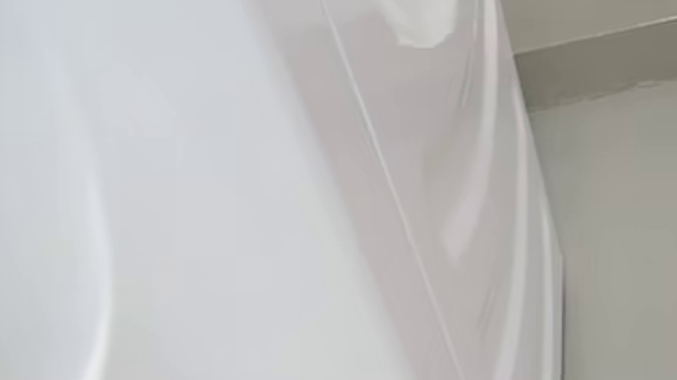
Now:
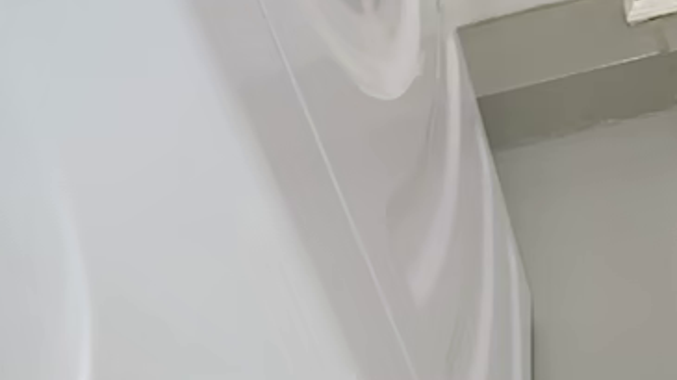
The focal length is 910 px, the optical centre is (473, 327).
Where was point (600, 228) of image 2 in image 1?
[634, 194]
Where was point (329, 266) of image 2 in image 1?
[363, 217]
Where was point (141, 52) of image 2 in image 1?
out of view
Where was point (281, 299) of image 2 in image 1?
[312, 251]
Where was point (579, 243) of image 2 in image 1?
[613, 208]
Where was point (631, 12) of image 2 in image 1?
out of view
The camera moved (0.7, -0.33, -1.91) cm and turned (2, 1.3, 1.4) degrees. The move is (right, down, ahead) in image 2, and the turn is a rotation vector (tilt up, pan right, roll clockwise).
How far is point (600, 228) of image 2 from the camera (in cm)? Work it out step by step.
In image 1: (634, 194)
Lens distortion: small
With the camera's turn undone = (634, 194) rotated by (-2, -1.3, -1.4) degrees = (609, 223)
Disparity in x = 609 - 600 = 9 px, too small to triangulate
Depth by eye ~ 87.7 cm
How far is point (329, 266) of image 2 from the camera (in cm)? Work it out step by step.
In image 1: (363, 217)
Lens distortion: small
With the camera's turn undone = (363, 217) rotated by (-2, -1.3, -1.4) degrees = (340, 252)
Disparity in y = 252 - 266 = -14 px
Pixels from centre = 252 - 327 = -75 px
Depth = (focal length * move down - pixels from centre * move ahead) / disparity = (910 * (-0.33) - (-75) * (-1.91)) / (-14) = (-300.3 - 143.25) / (-14) = -443.55 / (-14) = 31.7 cm
